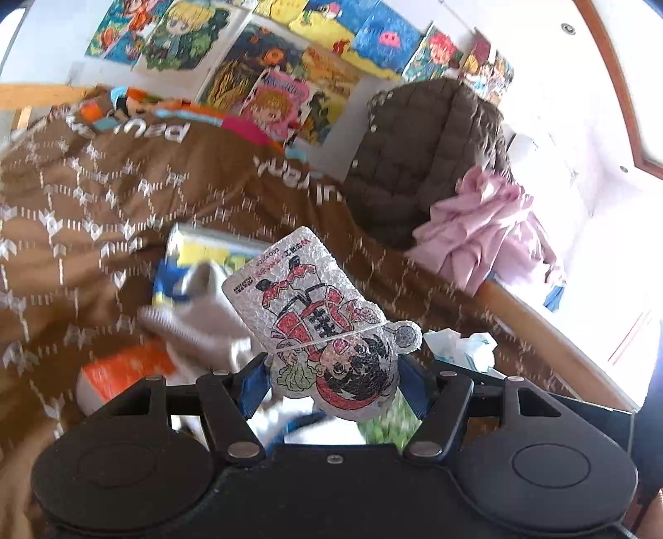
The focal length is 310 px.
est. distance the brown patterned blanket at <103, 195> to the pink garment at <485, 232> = 795mm
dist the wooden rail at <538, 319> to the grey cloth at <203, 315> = 624mm
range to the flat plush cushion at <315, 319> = 137mm
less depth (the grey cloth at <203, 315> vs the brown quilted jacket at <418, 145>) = the grey cloth
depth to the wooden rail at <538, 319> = 554mm
